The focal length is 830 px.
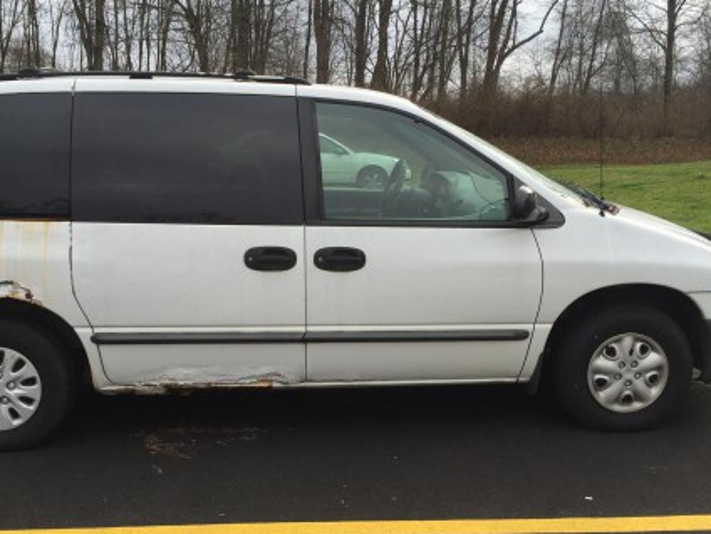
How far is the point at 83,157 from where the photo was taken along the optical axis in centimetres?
398

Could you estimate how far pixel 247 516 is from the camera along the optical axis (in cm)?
348

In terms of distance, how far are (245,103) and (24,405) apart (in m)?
1.87

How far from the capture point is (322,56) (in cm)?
3354

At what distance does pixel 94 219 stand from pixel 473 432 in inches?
89.4

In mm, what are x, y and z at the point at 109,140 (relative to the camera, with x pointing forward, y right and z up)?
(4018, -1210, 624)

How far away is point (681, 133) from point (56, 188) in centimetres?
3386

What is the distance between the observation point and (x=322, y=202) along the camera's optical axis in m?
4.09

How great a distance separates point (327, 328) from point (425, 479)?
2.79 ft

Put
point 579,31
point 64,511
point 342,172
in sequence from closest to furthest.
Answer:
point 64,511, point 342,172, point 579,31

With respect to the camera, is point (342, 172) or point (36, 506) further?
point (342, 172)

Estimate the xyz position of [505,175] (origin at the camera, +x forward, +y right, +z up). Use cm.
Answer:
(423, 76, 46)

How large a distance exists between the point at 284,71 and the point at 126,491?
3438 centimetres

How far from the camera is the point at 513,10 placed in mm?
37725

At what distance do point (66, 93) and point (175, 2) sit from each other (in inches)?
1347

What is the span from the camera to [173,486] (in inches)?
147

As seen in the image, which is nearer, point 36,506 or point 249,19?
point 36,506

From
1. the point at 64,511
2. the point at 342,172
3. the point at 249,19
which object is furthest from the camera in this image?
the point at 249,19

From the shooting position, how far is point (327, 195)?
162 inches

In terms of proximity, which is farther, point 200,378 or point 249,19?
point 249,19

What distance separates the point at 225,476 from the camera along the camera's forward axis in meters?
3.86

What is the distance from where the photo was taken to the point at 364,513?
3.53 metres

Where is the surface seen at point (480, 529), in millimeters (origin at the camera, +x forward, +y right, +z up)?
(3405, 508, -1071)
